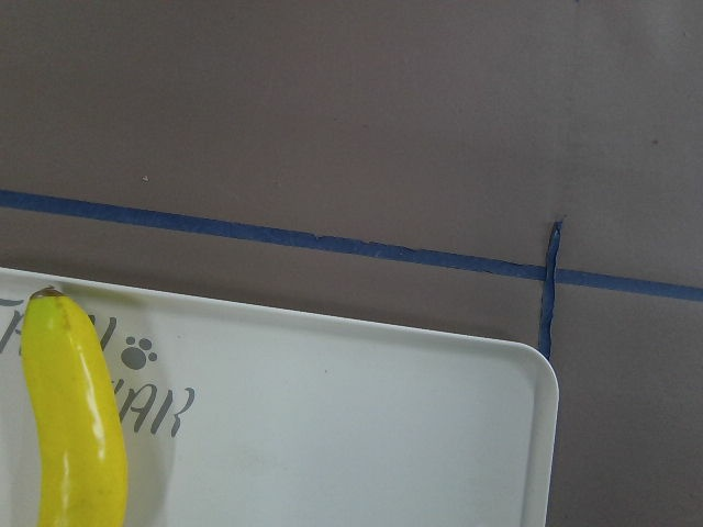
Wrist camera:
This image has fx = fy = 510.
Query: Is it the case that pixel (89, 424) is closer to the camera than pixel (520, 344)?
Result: Yes.
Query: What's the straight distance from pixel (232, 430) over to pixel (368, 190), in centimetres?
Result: 17.4 cm.
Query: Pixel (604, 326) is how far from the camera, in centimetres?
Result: 36.4 cm.
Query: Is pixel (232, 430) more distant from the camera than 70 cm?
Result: No.
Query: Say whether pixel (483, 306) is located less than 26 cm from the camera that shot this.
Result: No.
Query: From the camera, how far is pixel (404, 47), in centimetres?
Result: 34.9 cm.
